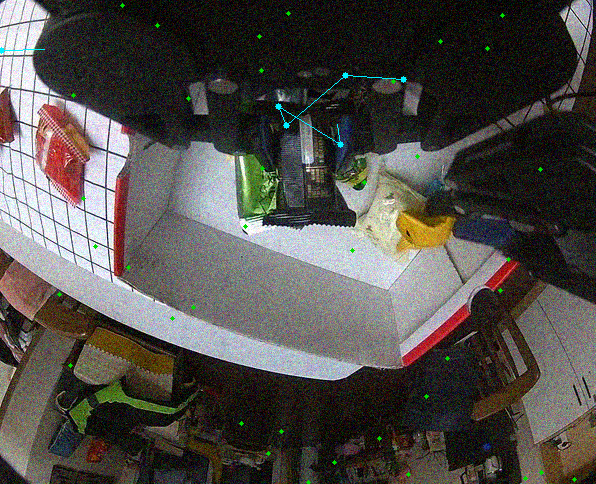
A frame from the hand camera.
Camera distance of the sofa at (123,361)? 134 centimeters
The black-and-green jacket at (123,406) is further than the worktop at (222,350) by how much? 71 centimeters
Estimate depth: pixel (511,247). 15 centimeters
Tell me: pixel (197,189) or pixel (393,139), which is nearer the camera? pixel (393,139)
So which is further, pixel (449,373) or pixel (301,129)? pixel (449,373)
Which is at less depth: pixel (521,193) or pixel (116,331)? pixel (521,193)
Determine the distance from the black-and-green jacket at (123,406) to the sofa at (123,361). 31 centimeters
